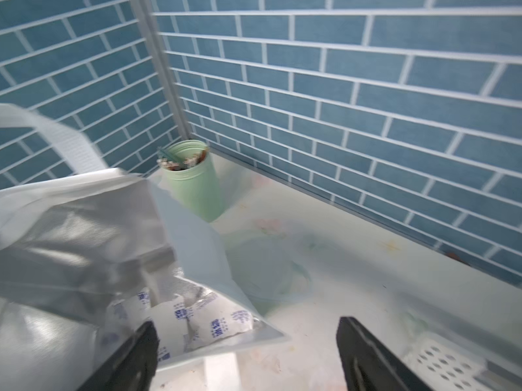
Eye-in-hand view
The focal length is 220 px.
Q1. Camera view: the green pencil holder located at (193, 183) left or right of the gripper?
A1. left

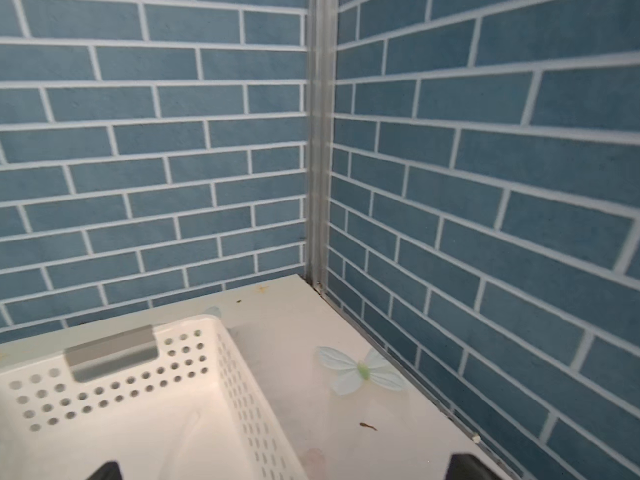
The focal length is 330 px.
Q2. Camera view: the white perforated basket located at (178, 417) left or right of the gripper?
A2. left

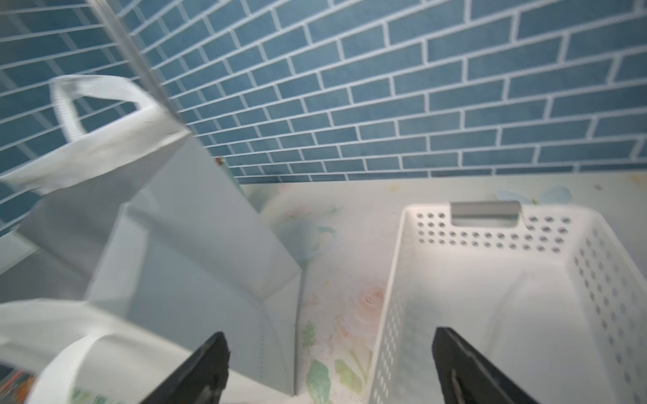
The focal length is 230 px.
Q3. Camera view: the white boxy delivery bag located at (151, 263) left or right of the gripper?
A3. left

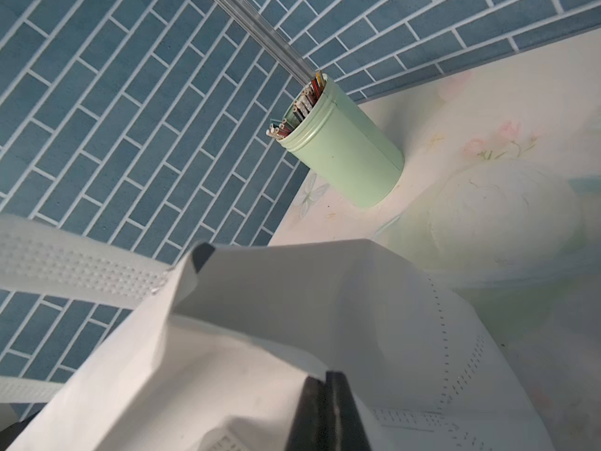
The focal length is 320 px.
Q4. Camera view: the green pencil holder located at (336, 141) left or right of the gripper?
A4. right

